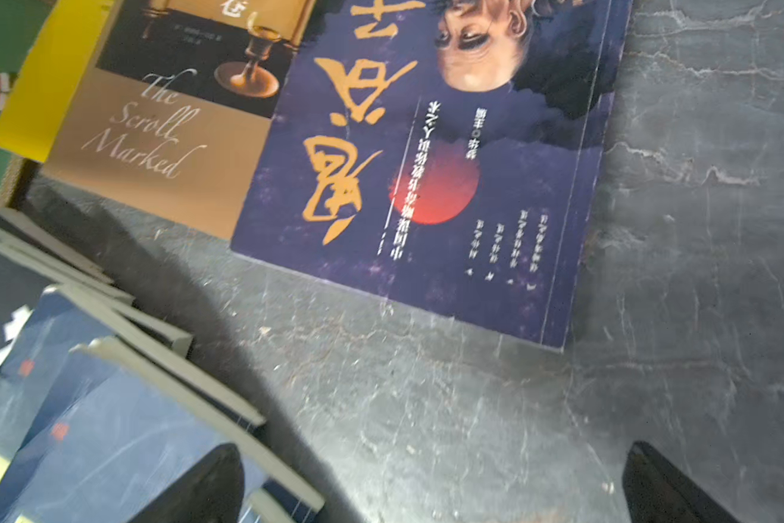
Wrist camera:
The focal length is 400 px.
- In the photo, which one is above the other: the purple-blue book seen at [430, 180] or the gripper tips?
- The purple-blue book seen at [430, 180]
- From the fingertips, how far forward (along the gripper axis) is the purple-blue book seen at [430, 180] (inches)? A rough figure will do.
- About 4 inches
